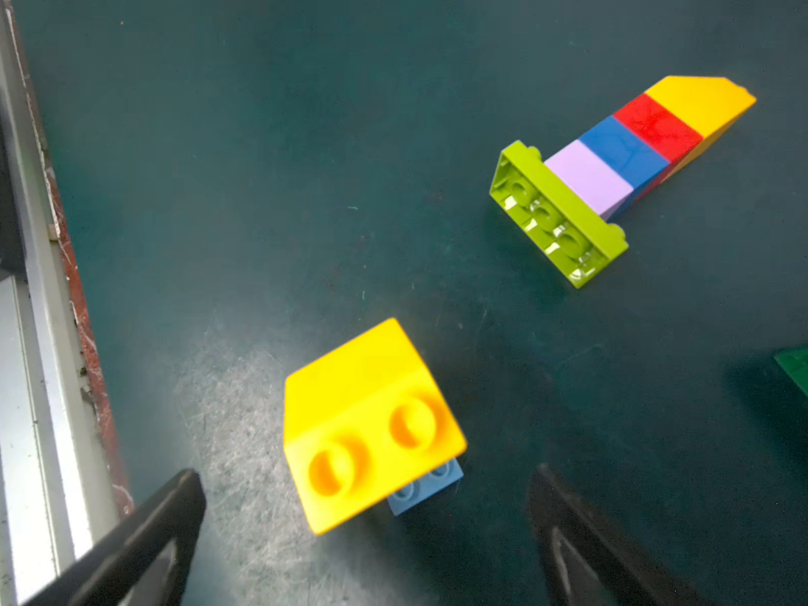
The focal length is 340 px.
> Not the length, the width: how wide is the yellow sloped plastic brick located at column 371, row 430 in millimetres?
around 42 millimeters
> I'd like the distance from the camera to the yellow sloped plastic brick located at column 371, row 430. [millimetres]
around 85 millimeters
